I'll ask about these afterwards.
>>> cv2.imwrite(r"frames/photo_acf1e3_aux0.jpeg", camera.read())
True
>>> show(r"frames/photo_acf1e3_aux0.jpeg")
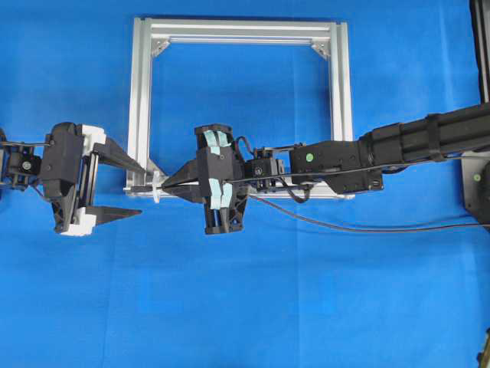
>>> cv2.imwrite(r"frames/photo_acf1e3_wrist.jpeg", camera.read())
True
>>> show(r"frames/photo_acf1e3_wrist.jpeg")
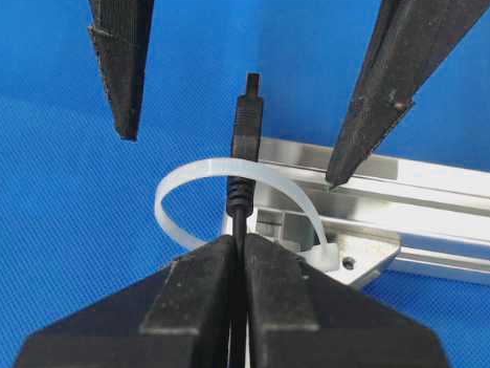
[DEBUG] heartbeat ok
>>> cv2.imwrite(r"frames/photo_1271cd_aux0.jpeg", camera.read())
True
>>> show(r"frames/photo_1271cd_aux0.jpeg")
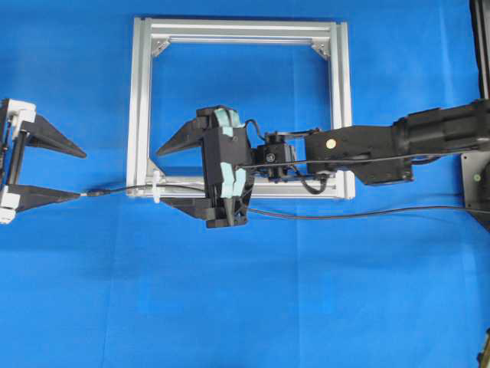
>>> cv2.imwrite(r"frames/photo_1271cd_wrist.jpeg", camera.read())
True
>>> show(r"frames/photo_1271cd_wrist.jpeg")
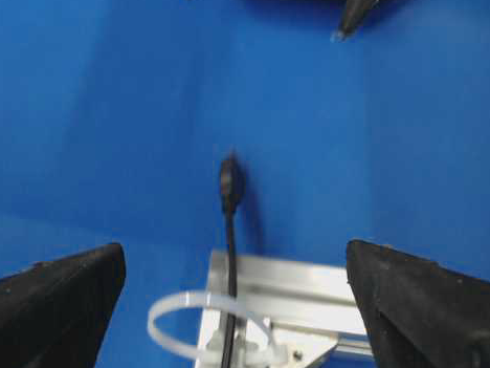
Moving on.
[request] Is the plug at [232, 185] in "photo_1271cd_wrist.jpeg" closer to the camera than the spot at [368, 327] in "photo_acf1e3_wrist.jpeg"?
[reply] No
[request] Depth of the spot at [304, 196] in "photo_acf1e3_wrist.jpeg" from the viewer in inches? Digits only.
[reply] 6.4
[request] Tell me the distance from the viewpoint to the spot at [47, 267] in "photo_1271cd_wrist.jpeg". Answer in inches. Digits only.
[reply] 5.1
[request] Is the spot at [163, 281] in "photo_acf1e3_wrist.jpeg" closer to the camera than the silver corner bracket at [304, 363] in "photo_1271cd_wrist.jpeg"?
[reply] Yes
